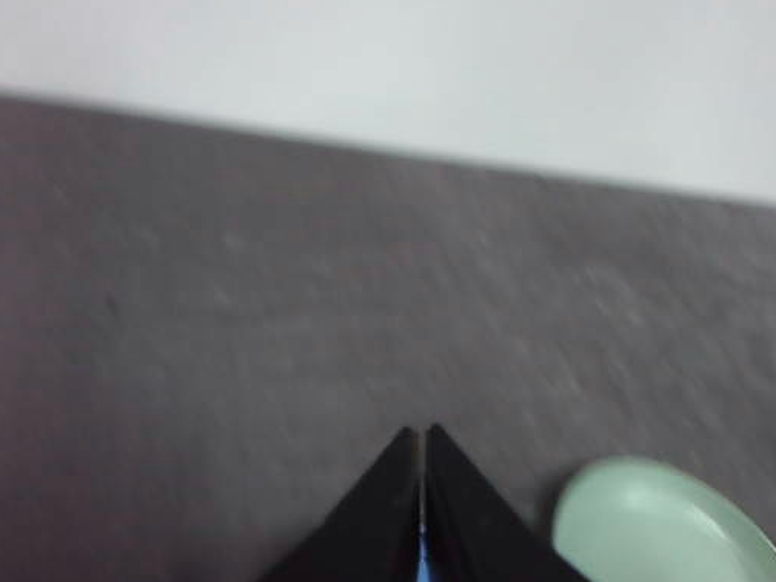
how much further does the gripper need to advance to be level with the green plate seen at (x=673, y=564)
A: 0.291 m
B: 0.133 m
A

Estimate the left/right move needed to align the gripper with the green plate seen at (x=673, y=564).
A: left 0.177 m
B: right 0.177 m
B

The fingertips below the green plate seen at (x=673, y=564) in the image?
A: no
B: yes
A

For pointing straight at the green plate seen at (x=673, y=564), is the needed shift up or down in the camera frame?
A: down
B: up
A

